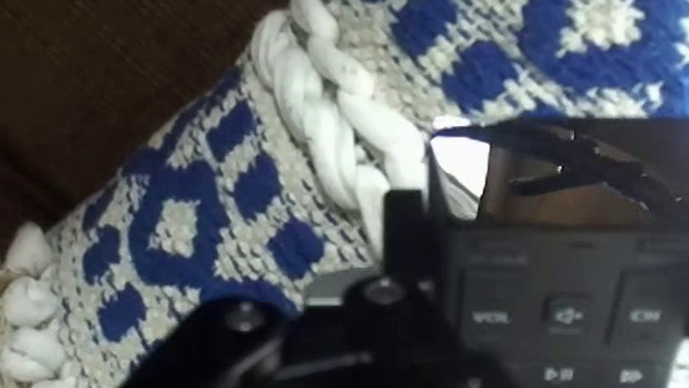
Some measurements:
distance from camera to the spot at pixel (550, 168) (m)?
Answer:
0.142
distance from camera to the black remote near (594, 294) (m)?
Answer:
0.145
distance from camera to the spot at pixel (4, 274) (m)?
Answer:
0.310
